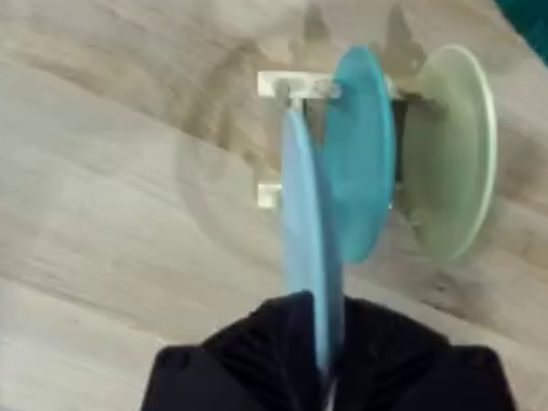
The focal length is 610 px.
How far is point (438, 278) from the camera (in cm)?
42.5
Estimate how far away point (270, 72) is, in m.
0.359
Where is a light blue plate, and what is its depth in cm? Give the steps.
Pixel: (360, 127)
Endpoints: (358, 47), (358, 262)
Apparent span = 262 − 47 = 215 px
Real span ≈ 10.7 cm
Distance from the camera = focal length × real span / apparent span = 610 × 10.7 / 215 = 30.4 cm
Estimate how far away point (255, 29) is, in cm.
36.4
